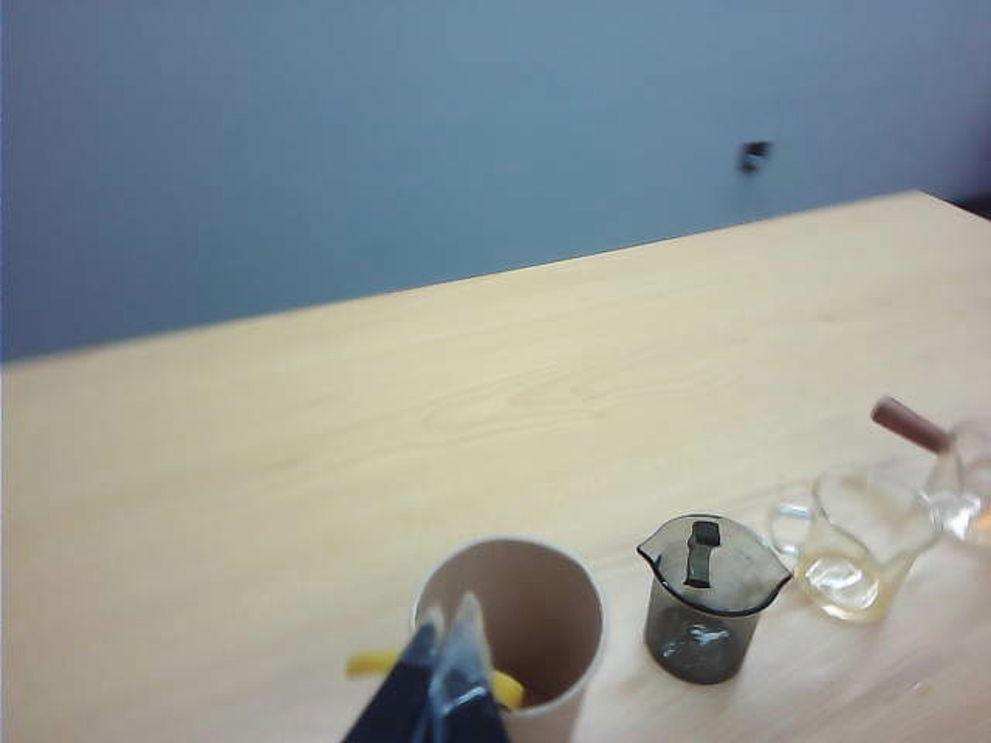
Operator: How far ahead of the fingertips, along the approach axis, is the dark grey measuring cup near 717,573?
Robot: 194 mm.
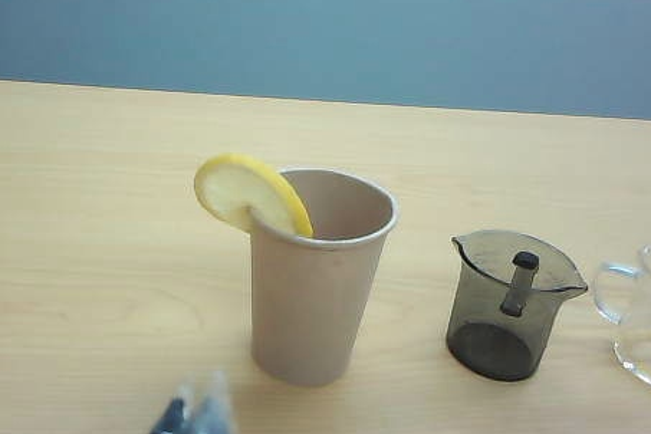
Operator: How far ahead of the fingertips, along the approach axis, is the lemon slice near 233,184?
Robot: 186 mm.
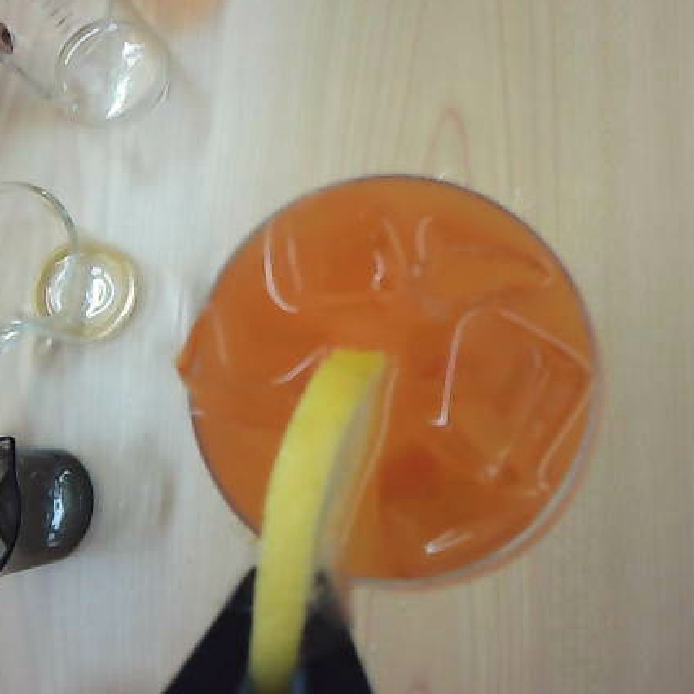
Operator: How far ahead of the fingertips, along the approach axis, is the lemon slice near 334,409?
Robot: 11 mm.
